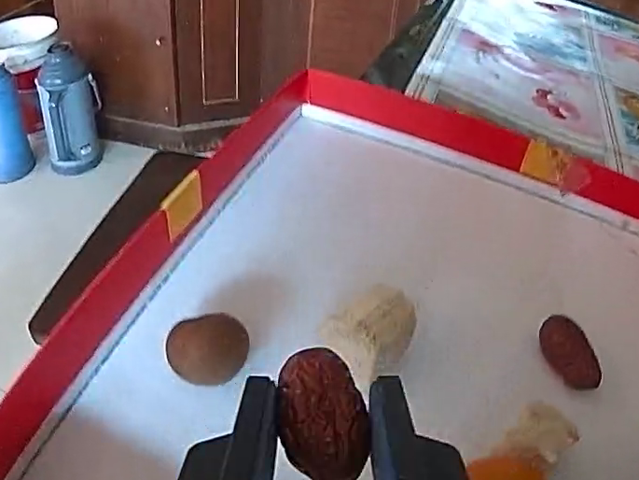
[request] Versus the brown round fruit at [208, 350], is the red-rimmed white tray at [348, 186] further right or further left in the image?
[reply] Right
[request] I'm curious, is the brown round fruit at [208, 350] wider than 3 in?
[reply] No
[request] Depth from the camera, the brown round fruit at [208, 350] as reference: is the red-rimmed white tray at [348, 186] farther or closer?
[reply] Farther
[request] Picture-wise, is the brown round fruit at [208, 350] up or down from the red-rimmed white tray at [348, 186]?
[reply] Down
